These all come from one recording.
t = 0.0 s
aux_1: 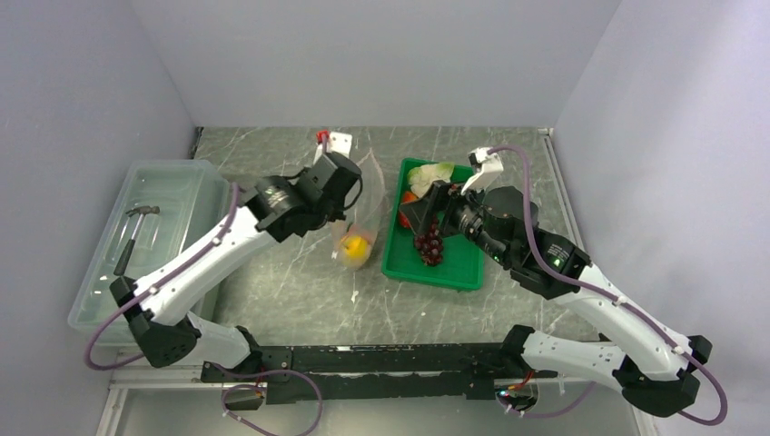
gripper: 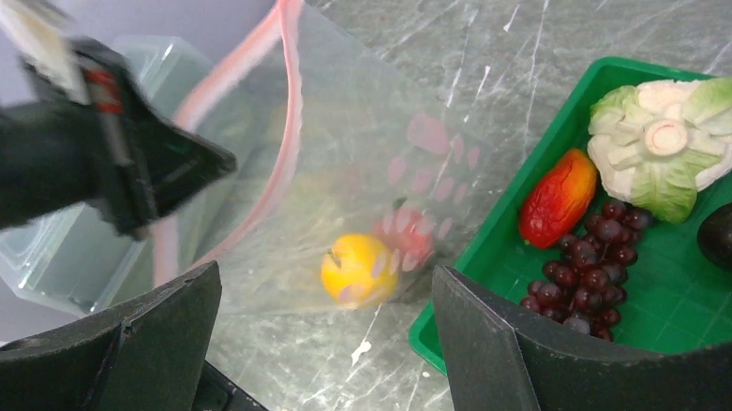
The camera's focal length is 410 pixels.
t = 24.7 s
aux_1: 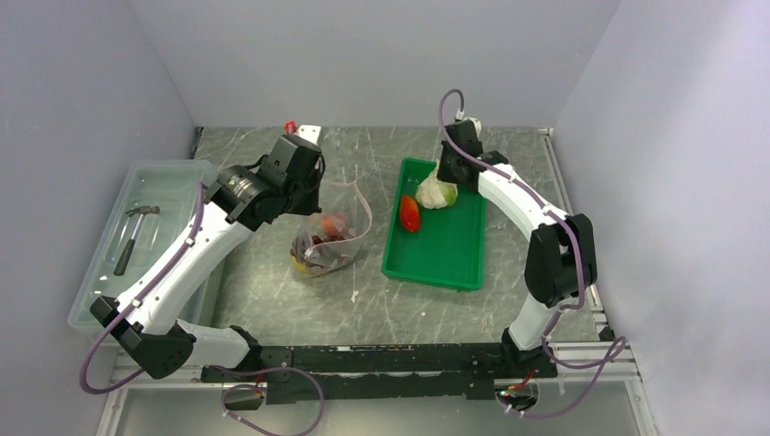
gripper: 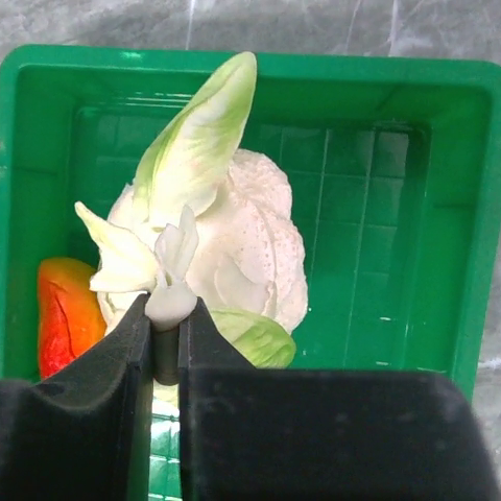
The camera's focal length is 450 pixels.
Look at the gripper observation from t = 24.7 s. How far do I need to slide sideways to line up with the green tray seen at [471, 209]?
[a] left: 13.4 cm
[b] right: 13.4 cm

[b]

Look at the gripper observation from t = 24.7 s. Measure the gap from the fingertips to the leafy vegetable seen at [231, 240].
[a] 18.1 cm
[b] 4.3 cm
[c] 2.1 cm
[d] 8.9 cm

[b]

